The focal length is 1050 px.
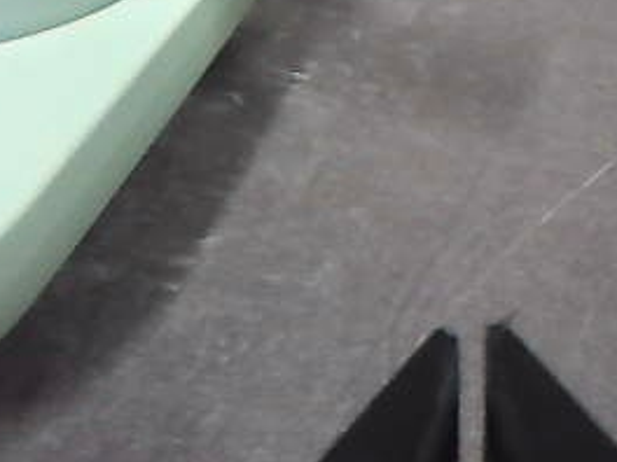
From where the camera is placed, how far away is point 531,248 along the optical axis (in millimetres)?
317

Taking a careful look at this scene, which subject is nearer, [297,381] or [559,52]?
[297,381]

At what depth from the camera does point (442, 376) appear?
108 millimetres

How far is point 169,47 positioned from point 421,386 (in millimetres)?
219

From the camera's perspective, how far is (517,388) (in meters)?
0.10

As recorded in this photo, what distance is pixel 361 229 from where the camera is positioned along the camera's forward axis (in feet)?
1.07

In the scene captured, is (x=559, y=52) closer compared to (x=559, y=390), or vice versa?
(x=559, y=390)

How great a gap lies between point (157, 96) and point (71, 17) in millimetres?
34

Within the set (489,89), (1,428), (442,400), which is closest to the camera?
(442,400)

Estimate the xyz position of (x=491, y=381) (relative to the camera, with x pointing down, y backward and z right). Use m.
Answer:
(0.016, -0.110, 0.019)

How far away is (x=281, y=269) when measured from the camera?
312 millimetres

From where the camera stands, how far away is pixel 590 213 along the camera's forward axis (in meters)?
0.33

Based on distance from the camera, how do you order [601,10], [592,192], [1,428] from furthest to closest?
[601,10]
[592,192]
[1,428]

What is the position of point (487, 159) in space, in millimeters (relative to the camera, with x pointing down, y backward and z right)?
(-24, -351, 60)

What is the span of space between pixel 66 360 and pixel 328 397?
0.07 m

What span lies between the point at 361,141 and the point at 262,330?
0.09 m

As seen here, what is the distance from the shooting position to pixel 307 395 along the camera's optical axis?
0.28 m

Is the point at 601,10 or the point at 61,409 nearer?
the point at 61,409

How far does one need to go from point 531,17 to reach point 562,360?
193 millimetres

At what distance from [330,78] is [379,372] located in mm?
144

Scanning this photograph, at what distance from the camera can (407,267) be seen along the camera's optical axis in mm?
312

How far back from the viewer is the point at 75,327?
296mm

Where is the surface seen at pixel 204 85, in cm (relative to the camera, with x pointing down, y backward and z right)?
(-5.3, -38.7, -3.7)
